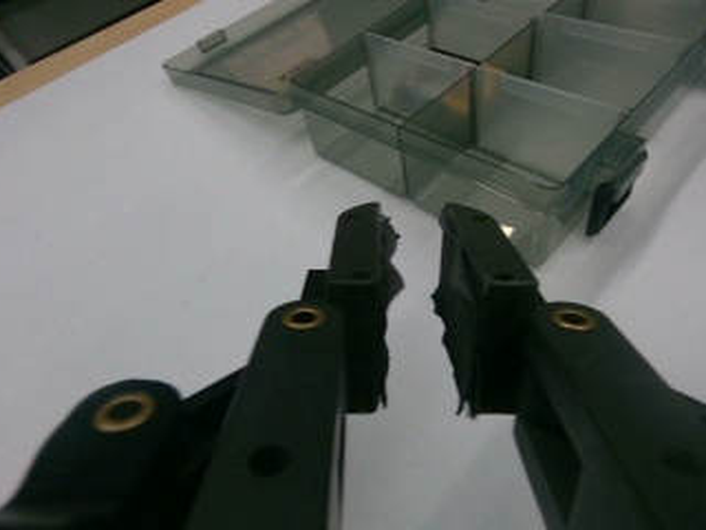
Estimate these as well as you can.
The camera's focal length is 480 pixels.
Q: I want to know how far point <585, 350> is from the camera.
Options: 4.7 inches | 2.7 inches
A: 2.7 inches
Q: Kindly provide the distance between point <360, 118> and point <298, 208>.
Options: 2.1 inches | 1.1 inches
A: 2.1 inches
Q: Estimate the true distance between point <585, 350> and point <362, 447>.
Options: 8.2 inches | 17.8 inches | 3.8 inches
A: 3.8 inches
Q: How much more distant than point <362, 447> is point <250, 301>?
Options: 0.8 inches | 1.7 inches
A: 1.7 inches
Q: Say whether point <54, 71> sits closer to the lens than point <298, 208> does.
Options: Yes | No
A: No
